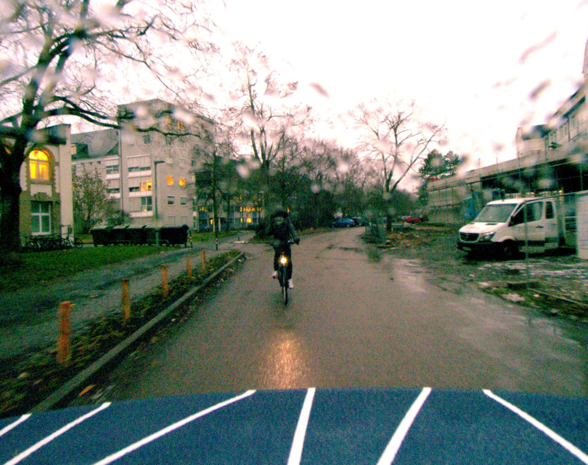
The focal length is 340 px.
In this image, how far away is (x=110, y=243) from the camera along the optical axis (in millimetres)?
22688

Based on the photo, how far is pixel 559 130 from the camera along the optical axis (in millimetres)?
59515

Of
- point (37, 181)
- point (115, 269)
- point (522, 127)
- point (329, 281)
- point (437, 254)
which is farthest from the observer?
point (522, 127)

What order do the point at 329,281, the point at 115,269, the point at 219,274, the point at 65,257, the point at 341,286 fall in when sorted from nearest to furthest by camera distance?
the point at 341,286, the point at 329,281, the point at 219,274, the point at 115,269, the point at 65,257

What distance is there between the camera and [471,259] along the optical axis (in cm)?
1307

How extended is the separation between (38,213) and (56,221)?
107 centimetres

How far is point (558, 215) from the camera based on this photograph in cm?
571

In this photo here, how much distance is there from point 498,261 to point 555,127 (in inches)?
2610

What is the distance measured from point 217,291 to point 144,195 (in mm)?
49158

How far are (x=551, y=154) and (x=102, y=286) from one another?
91.3ft

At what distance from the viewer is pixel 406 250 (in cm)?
1662

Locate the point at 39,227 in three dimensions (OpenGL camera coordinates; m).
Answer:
(-16.90, 0.41, -23.84)

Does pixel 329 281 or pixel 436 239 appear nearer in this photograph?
pixel 329 281

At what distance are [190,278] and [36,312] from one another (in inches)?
129

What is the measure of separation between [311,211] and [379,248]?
3051cm

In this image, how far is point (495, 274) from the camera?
991 cm

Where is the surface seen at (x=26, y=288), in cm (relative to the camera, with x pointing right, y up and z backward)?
(-644, -133, -875)

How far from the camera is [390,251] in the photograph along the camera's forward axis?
52.9 feet

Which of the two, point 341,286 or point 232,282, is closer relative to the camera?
point 341,286

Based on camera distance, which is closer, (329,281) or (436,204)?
(329,281)

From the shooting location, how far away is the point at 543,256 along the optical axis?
1311 cm

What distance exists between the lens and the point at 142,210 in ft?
174

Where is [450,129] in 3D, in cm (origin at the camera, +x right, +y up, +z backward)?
(1098, 720, -2289)
